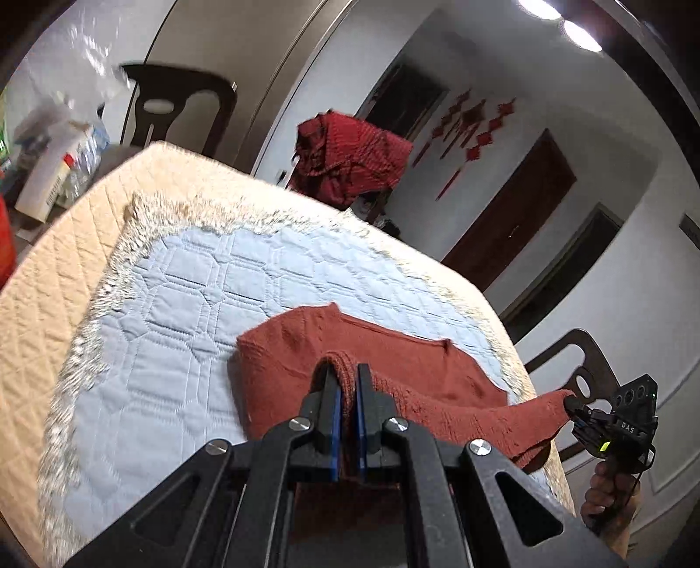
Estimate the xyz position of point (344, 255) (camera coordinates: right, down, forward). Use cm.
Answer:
(-0.3, -6.8, 41.3)

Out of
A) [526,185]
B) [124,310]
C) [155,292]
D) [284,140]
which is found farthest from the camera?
[526,185]

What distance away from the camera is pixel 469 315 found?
52.2 centimetres

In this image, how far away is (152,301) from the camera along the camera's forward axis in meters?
0.188

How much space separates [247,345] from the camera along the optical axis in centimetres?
19.3

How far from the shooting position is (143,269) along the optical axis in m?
0.201

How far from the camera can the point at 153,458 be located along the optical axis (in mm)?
113

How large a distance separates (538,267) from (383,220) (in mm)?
1881

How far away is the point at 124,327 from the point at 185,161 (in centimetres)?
37.5

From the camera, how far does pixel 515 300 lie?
2.644 metres

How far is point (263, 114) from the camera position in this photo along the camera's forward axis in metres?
0.757

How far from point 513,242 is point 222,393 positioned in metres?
3.183

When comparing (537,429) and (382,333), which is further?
(382,333)

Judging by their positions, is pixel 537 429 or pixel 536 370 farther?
pixel 536 370

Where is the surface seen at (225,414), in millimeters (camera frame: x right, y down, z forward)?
(-86, 82, 166)

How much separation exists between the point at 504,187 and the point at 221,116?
2.369m

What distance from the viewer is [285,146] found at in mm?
1475

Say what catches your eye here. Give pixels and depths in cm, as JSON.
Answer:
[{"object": "pale blue quilted mat", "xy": [188, 297], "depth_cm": 21.4}]
